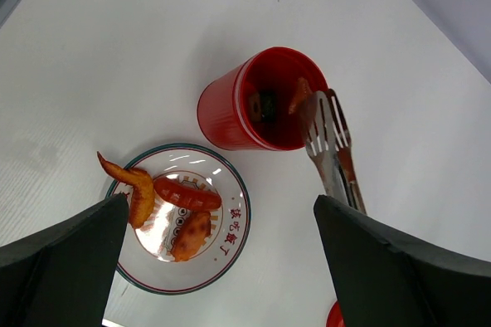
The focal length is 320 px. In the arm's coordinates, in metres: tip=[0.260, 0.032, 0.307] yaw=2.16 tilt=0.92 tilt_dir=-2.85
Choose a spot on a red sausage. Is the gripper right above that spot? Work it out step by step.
Red sausage: pixel (196, 199)
Spot straight below the gripper: (146, 174)
Gap right in the image ≈ 0.064 m
Gap up in the image ≈ -0.032 m
Image right, in the arm's axes = (cos(yaw), sin(yaw)) = (cos(2.16), sin(2.16)) = (-0.556, 0.831)
Image up, in the arm's axes = (-sin(yaw), cos(yaw)) = (-0.831, -0.556)
Move = gap right × image right + gap up × image up = 0.064 × (-0.556, 0.831) + (-0.032) × (-0.831, -0.556) = (-0.009, 0.071) m
Goal = tip + move = (0.260, 0.032) + (-0.009, 0.071) = (0.251, 0.103) m
Length of the move = √((-0.009)² + 0.071²) = 0.072 m
Lined up (within 0.02 m)? 0.072 ≥ 0.02, so no
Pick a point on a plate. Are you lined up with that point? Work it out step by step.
Plate: pixel (146, 263)
Spot straight below the gripper: (146, 174)
Gap right in the image ≈ 0.004 m
Gap up in the image ≈ -0.117 m
Image right, in the arm's axes = (cos(yaw), sin(yaw)) = (cos(2.16), sin(2.16)) = (-0.556, 0.831)
Image up, in the arm's axes = (-sin(yaw), cos(yaw)) = (-0.831, -0.556)
Move = gap right × image right + gap up × image up = 0.004 × (-0.556, 0.831) + (-0.117) × (-0.831, -0.556) = (0.095, 0.068) m
Goal = tip + move = (0.260, 0.032) + (0.095, 0.068) = (0.355, 0.100) m
Length of the move = √(0.095² + 0.068²) = 0.117 m
Lined up (within 0.02 m)? 0.117 ≥ 0.02, so no
